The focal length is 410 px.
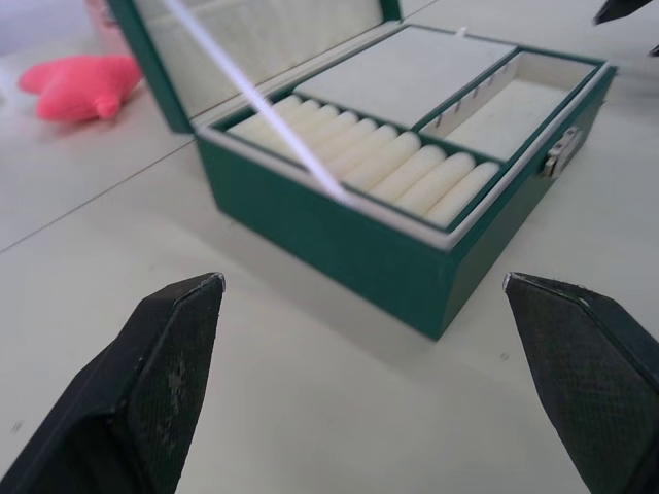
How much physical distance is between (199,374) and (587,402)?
2.80 inches

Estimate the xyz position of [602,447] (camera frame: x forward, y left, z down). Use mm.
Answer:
(65, -44, 33)

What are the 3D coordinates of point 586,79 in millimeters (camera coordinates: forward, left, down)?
(255, -163, -105)

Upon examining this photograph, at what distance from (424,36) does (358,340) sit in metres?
0.26

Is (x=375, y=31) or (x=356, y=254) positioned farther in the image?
(x=375, y=31)

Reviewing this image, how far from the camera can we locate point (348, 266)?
0.20 meters

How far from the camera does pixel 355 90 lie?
0.26 m

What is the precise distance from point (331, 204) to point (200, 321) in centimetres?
11.2

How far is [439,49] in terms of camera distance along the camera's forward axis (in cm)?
30.2

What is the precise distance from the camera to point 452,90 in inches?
10.09

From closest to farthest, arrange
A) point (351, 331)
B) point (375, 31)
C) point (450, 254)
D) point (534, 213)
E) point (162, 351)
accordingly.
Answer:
point (162, 351), point (450, 254), point (351, 331), point (534, 213), point (375, 31)

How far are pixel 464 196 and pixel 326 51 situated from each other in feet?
0.67

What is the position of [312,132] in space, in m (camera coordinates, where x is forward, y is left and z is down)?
(0.231, 0.010, -0.065)

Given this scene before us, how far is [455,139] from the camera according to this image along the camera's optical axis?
0.782 feet

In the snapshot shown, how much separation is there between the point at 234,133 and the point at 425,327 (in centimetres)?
15.0

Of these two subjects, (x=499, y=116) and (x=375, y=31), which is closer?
(x=499, y=116)

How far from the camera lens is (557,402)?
0.254ft

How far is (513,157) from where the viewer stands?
0.20 m

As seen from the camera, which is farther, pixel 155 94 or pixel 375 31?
pixel 375 31

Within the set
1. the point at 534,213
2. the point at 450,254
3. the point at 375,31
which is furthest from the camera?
the point at 375,31

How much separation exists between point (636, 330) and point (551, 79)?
286mm

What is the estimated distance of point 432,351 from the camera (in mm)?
190

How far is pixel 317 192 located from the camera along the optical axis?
18.9 cm
